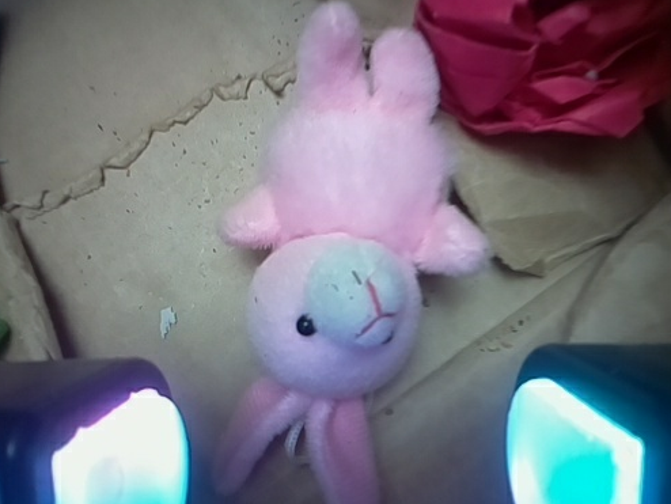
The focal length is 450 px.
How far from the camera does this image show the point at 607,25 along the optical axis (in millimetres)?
80

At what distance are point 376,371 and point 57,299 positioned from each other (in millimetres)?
80

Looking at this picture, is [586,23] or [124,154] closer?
[586,23]

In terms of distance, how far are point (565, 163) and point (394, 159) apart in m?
0.048

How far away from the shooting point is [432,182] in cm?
9.0

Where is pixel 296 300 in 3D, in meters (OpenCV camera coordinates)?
(-0.007, 0.009, 0.083)

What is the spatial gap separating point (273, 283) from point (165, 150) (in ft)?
0.170

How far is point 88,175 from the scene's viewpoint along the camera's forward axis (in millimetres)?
111

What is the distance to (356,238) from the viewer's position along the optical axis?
0.085 meters

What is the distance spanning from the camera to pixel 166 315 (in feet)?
0.350

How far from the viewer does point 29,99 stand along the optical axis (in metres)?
0.113

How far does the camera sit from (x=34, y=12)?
116 mm

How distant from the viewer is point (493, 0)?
0.074 metres

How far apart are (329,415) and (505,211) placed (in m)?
0.061

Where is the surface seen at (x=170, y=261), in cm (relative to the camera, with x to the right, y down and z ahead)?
(-4.0, 0.2, 10.8)

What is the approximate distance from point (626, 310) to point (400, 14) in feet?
0.293

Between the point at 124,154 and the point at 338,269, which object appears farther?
the point at 124,154

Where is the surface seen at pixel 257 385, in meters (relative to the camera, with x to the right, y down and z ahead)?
(-0.018, 0.030, 0.101)

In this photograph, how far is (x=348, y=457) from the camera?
0.315 feet

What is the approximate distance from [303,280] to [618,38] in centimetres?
7.7

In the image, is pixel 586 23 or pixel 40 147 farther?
pixel 40 147
